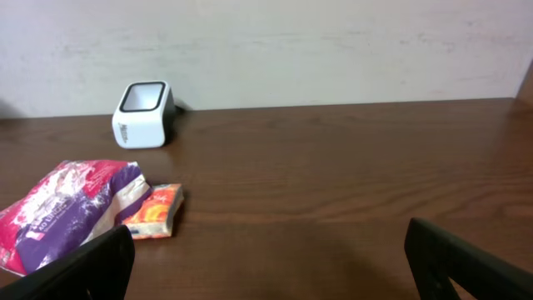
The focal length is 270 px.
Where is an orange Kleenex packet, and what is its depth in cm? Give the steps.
Pixel: (148, 224)
Endpoints: (144, 200), (172, 225)
Size in the image = sqrt((172 - 144)^2 + (225 - 200)^2) = 38 px
True size: about 4.2 cm
Distance from the camera = focal length * true size / size in the image = 270 * 4.2 / 38 = 29.8 cm
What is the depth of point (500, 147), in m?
0.429
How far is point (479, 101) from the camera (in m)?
0.585
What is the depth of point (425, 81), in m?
0.578
